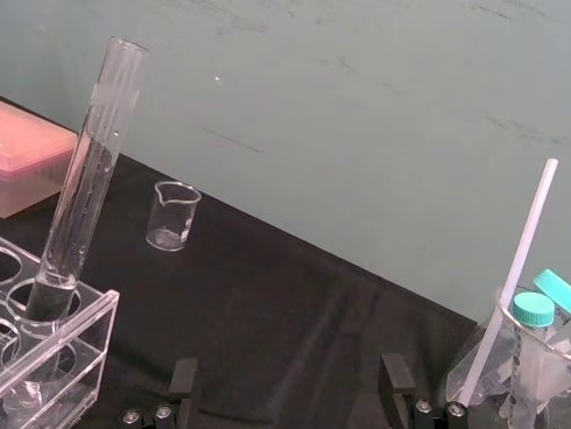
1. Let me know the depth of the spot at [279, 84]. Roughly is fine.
Approximately 73 centimeters.
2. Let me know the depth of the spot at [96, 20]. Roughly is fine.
Approximately 78 centimeters.
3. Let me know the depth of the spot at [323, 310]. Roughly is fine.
Approximately 40 centimeters.
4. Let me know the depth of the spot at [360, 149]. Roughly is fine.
Approximately 72 centimeters.
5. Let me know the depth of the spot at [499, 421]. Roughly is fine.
Approximately 31 centimeters.
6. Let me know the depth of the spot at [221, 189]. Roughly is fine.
Approximately 82 centimeters.
